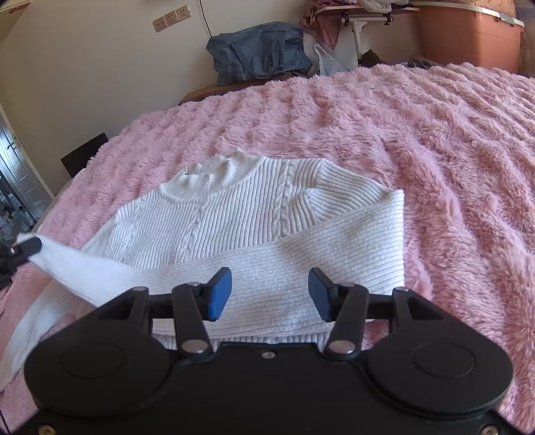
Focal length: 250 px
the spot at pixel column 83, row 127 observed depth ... 156.5 centimetres.
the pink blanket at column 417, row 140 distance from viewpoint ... 28.7 centimetres.
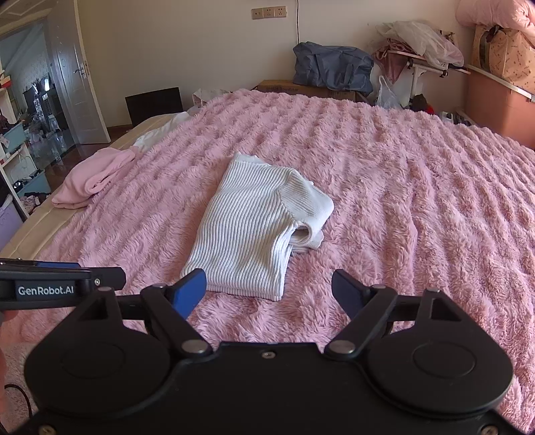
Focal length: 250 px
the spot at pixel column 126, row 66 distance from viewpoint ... 184.0 centimetres.
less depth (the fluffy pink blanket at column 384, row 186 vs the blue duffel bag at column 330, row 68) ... The fluffy pink blanket.
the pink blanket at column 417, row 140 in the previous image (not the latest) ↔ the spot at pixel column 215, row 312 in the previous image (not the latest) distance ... 33.0 centimetres.
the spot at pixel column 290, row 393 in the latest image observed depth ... 4.2 centimetres.
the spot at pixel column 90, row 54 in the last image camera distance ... 176.1 centimetres.
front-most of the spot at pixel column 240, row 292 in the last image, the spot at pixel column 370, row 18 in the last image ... The spot at pixel column 240, row 292 in the last image.
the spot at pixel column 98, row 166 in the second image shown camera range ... 64.4 centimetres.
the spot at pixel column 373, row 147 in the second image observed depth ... 58.1 centimetres.
